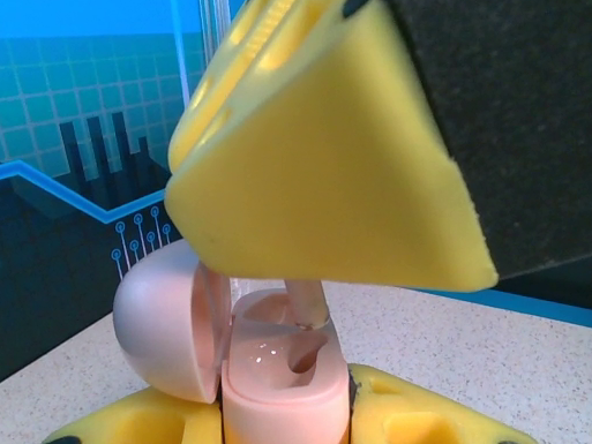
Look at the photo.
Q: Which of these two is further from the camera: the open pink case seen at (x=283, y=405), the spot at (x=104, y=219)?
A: The spot at (x=104, y=219).
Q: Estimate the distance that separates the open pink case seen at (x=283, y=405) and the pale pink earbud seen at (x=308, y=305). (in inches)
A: 0.8 inches.
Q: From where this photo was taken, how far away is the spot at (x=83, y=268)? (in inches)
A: 25.3 inches.
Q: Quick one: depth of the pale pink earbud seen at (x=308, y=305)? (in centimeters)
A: 8.0 centimeters.
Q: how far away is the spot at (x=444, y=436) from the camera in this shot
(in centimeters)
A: 6.7 centimeters.
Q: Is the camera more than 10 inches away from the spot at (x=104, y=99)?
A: Yes.
